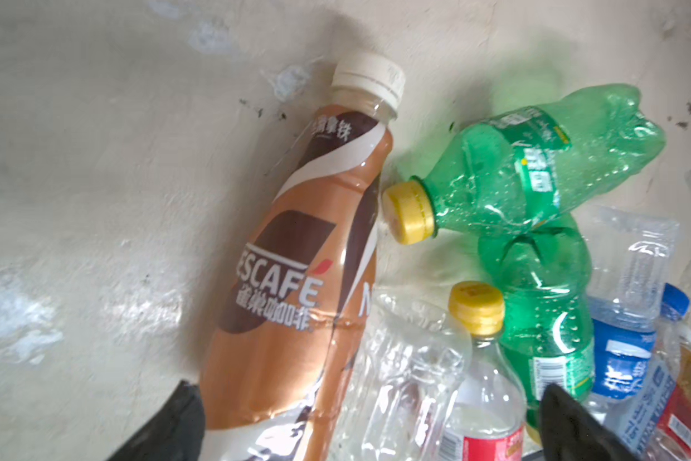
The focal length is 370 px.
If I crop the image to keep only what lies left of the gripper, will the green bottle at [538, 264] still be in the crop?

No.

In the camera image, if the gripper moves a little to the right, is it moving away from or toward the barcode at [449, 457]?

Toward.

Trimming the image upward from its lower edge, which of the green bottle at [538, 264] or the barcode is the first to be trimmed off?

The barcode.

